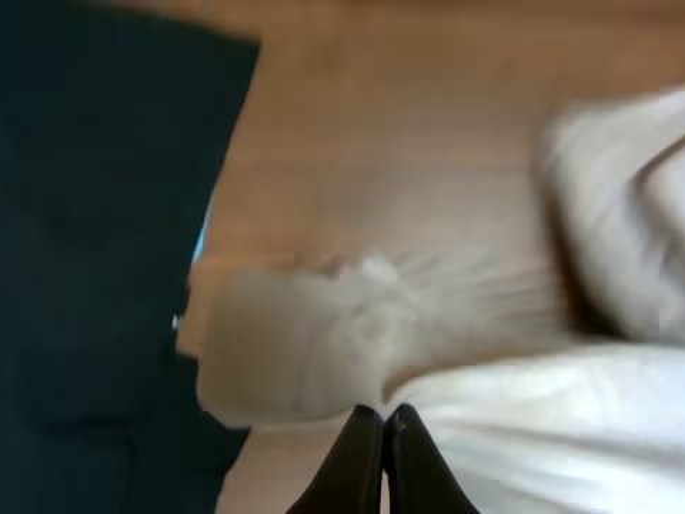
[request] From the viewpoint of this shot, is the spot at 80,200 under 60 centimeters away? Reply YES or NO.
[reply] YES
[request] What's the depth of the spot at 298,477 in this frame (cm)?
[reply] I'd estimate 41.7 centimeters.
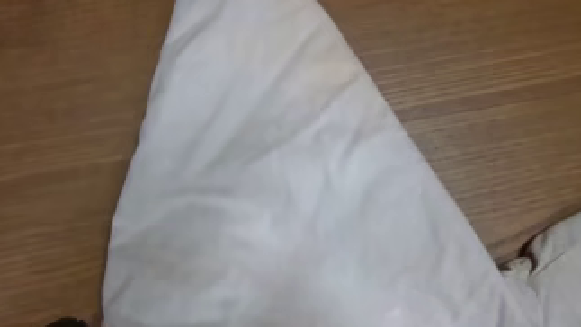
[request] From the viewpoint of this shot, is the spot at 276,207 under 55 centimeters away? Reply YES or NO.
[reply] YES
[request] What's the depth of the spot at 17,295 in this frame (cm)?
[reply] I'd estimate 37.6 centimeters.
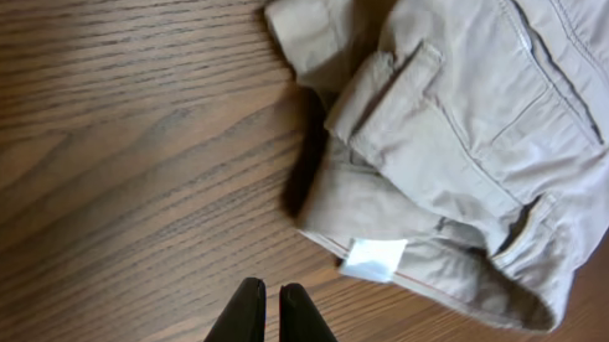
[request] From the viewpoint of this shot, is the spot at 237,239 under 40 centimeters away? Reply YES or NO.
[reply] YES
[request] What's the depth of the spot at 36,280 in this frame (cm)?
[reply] I'd estimate 18.4 centimeters.
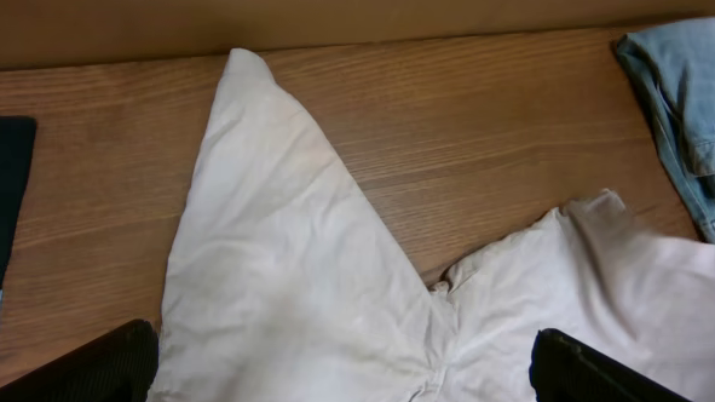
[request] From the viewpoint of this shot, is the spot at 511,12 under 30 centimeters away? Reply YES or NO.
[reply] NO
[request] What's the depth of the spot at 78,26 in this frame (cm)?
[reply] I'd estimate 32.3 centimeters.
